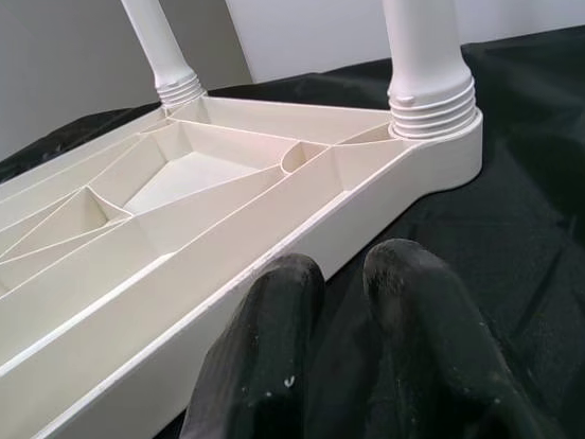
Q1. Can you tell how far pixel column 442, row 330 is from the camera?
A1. About 6 cm.

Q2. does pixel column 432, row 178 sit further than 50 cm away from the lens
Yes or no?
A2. No.

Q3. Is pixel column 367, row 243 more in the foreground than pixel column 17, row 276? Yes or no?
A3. Yes.

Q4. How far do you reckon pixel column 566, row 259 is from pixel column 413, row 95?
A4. About 10 cm.

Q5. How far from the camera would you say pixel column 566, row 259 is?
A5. About 16 cm.

